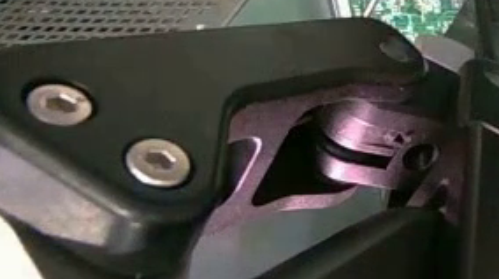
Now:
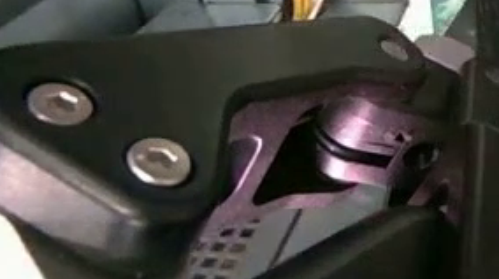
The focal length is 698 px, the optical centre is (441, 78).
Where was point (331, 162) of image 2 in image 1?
moved
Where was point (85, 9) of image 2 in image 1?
out of view
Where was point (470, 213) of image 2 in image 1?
on the gripper
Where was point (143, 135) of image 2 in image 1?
on the gripper
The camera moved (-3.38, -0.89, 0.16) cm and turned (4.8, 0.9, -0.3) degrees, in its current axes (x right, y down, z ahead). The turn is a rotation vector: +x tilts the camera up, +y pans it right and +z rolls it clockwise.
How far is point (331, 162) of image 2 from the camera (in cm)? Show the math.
Same point in image 1: it moved, so can't triangulate
Depth by eye ≈ 11.2 cm
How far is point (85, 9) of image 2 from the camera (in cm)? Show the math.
Same point in image 1: out of view, so can't triangulate
Depth by eye ≈ 22.3 cm
